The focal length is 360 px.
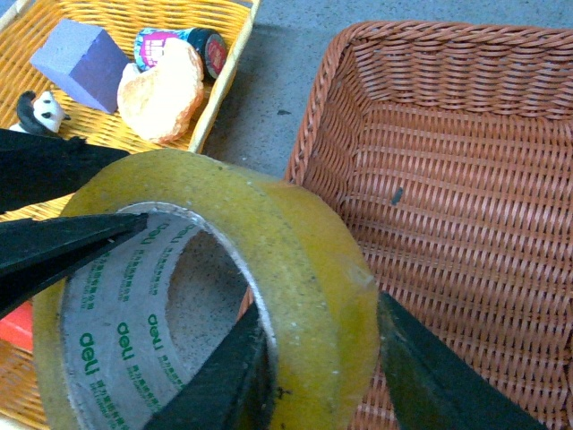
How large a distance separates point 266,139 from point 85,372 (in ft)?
0.851

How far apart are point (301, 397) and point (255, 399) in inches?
0.40

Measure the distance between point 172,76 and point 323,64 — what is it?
12.7 cm

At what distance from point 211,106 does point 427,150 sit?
0.180 metres

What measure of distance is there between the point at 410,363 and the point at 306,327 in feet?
0.073

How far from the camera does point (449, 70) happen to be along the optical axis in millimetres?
281

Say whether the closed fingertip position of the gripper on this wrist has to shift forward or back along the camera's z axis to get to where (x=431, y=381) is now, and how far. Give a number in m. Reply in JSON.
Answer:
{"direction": "back", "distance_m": 0.035}

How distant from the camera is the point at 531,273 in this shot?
248 mm

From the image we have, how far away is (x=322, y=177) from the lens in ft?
0.891

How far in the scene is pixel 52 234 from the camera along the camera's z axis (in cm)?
9.5

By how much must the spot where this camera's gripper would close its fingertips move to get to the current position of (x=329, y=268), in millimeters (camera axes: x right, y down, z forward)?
(2, -11, -14)

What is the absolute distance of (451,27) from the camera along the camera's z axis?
10.32 inches

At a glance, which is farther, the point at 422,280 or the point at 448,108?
the point at 448,108

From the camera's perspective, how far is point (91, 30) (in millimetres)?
337

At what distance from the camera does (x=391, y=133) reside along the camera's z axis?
11.89 inches

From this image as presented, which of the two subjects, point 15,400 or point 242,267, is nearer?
point 242,267

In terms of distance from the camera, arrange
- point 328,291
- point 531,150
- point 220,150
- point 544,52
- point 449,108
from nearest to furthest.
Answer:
point 328,291
point 544,52
point 531,150
point 449,108
point 220,150

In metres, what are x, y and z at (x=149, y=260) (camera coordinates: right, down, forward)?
(-0.055, 0.016, 0.143)

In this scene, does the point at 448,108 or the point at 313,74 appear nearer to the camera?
the point at 448,108

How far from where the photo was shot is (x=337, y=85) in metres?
0.284

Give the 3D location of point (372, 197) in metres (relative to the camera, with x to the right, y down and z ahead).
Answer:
(0.069, -0.018, 0.287)

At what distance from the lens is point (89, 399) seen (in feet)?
0.384

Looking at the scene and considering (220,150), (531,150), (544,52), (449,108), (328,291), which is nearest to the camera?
(328,291)

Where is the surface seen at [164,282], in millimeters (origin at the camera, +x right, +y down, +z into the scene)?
(-54, 28, 156)

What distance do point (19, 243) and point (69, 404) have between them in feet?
0.192

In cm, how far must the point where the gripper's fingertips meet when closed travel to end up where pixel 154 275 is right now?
8.0

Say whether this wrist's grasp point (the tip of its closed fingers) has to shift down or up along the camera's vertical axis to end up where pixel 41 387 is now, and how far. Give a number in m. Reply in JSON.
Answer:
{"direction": "down", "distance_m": 0.034}
